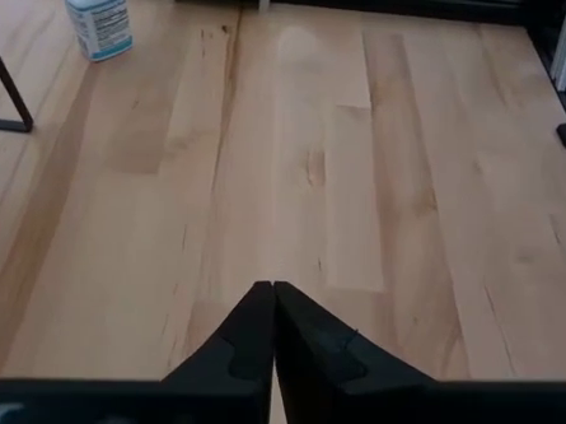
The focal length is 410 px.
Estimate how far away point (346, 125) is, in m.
0.38
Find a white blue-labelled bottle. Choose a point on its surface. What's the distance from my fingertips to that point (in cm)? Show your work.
Where the fingertips would meet: pixel (278, 305), depth ≈ 11.0 cm
White blue-labelled bottle: pixel (106, 29), depth ≈ 38.6 cm
Ahead = object depth - fingertip depth = 38.6 - 11.0 = 27.6 cm
Right of the fingertips ≈ -13.7 cm
Down from the fingertips ≈ -21.1 cm
Distance = √(ahead² + right² + down²) = √(27.6² + (-13.7)² + (-21.1)²) = 37.3 cm
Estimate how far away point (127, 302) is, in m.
0.28
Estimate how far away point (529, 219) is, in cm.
33.1
